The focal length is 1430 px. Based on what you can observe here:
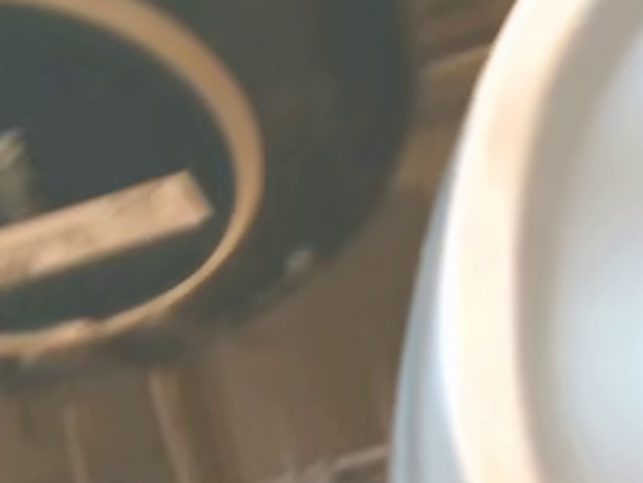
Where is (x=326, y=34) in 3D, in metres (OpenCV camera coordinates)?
(0.002, -0.050, 0.360)

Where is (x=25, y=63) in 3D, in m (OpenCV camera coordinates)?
(-0.064, -0.038, 0.333)

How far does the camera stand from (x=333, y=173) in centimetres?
38.8

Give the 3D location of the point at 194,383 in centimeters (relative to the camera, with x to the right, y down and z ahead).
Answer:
(-4.0, 4.5, 46.1)

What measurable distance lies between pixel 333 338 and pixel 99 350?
0.076 meters

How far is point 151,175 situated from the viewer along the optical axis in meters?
0.368

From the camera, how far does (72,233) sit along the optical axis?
382 mm

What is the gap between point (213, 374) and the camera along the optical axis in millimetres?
461

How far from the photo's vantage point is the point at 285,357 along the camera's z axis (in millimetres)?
459

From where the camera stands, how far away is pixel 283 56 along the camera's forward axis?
354 mm

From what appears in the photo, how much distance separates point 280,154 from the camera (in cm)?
37.2

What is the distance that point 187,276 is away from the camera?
0.401m

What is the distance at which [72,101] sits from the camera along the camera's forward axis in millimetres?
345
